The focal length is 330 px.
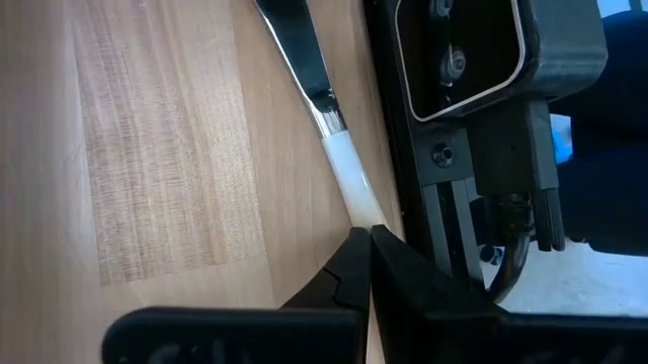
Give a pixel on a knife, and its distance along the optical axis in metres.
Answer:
(303, 61), 0.110 metres

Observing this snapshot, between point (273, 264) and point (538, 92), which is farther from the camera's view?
point (273, 264)

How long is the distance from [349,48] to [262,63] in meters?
0.033

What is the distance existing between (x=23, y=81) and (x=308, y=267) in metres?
0.099

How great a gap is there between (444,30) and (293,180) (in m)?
0.064

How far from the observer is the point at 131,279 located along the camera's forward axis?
0.095 meters

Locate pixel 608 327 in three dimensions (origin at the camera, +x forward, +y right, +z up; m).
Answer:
(0.033, 0.029, -0.015)

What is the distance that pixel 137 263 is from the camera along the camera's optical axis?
0.096 m

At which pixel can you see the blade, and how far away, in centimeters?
[292, 36], 11.0 centimeters

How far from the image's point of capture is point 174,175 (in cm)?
10.0

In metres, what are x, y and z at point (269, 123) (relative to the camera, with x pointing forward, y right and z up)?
(0.108, -0.019, 0.020)

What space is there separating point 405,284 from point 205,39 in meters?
0.095

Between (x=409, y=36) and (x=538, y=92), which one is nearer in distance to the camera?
(x=538, y=92)

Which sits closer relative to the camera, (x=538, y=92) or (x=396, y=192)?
(x=538, y=92)

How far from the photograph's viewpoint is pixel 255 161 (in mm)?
106

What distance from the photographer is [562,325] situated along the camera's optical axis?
3.3cm

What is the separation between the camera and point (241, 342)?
1.40 inches

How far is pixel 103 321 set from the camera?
9.2 centimetres

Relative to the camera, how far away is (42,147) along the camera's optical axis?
9.2cm
